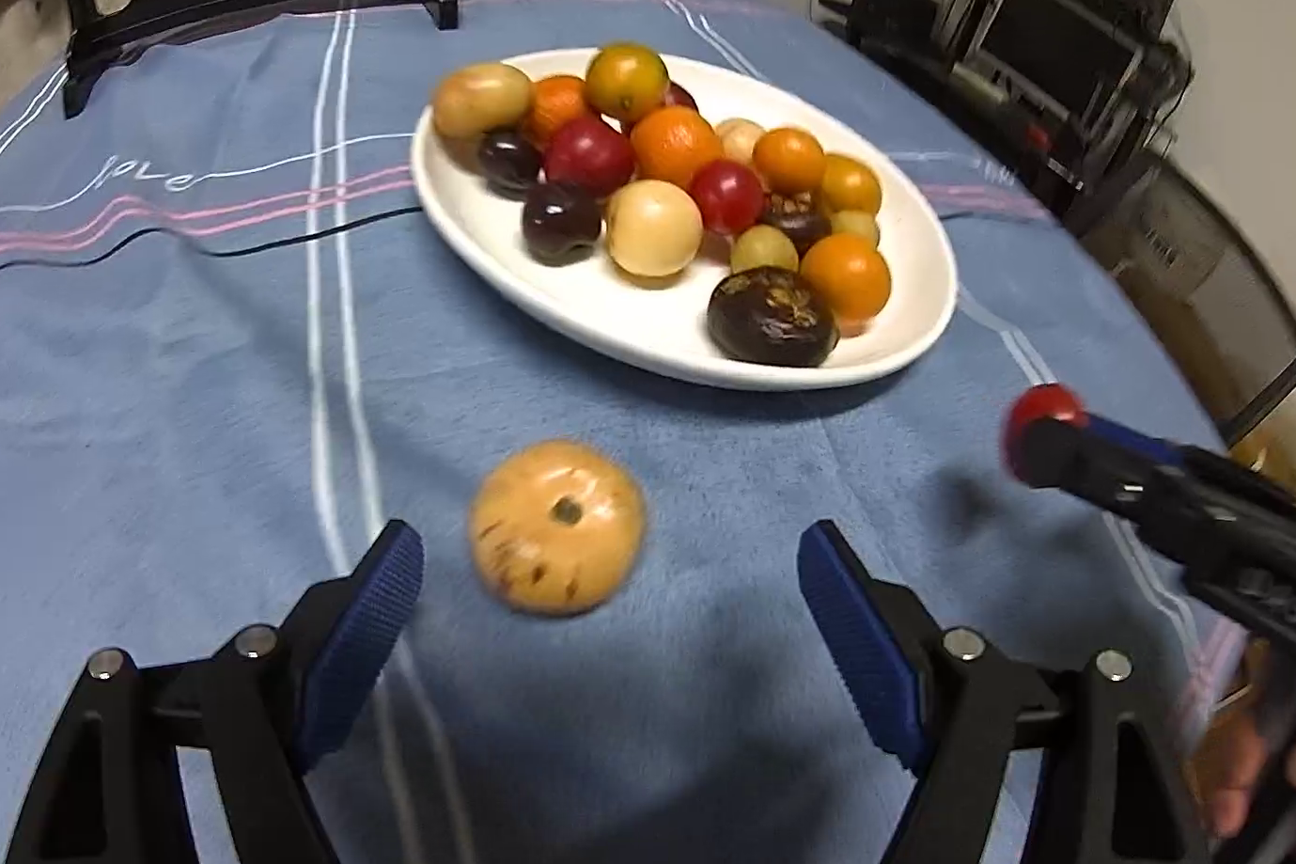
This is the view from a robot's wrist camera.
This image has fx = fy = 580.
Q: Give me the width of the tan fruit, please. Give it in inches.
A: It measures about 1.6 in.
